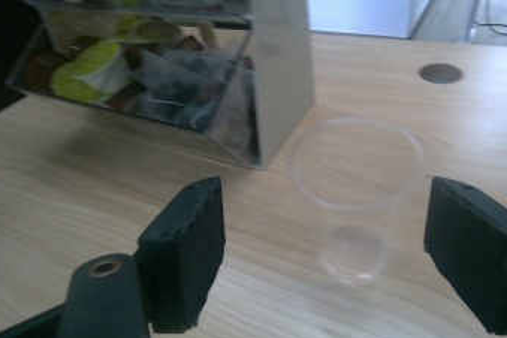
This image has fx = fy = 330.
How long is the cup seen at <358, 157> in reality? Around 0.098 m
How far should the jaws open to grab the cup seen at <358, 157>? Around 0.057 m
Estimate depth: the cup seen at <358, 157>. Around 0.201 m
